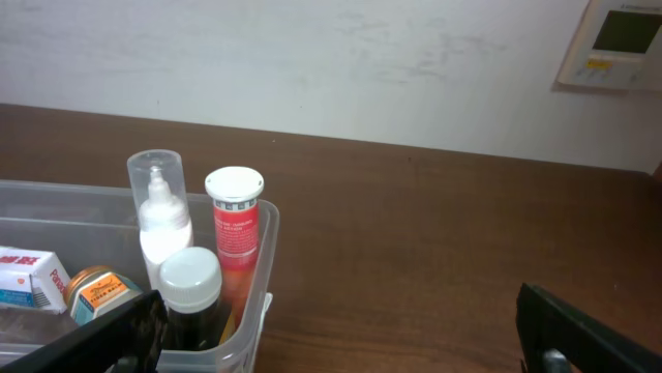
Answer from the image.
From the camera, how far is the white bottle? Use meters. Roughly 0.205 m from the viewpoint.
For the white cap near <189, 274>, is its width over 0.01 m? yes
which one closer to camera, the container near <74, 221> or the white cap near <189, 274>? Going with the white cap.
